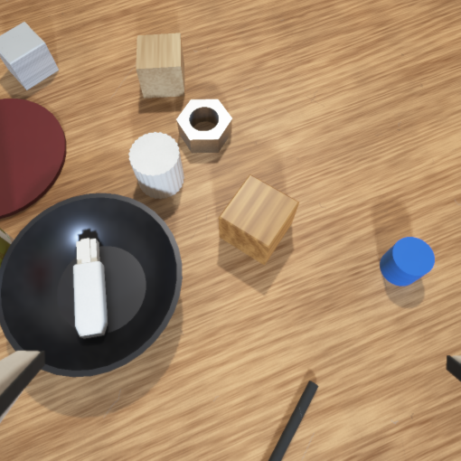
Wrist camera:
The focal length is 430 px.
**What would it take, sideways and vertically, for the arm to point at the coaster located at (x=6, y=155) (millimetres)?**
151 to the left / 60 up

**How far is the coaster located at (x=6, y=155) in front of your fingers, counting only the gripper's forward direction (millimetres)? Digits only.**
185

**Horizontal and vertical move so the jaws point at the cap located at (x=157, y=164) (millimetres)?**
41 to the left / 54 up

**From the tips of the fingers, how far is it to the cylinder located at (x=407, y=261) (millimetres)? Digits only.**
155

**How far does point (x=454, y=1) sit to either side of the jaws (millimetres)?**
185 to the right

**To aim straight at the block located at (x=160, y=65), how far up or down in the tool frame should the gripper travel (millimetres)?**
121 up

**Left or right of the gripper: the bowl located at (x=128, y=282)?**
left

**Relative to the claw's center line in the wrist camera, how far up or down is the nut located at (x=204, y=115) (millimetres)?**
89 up

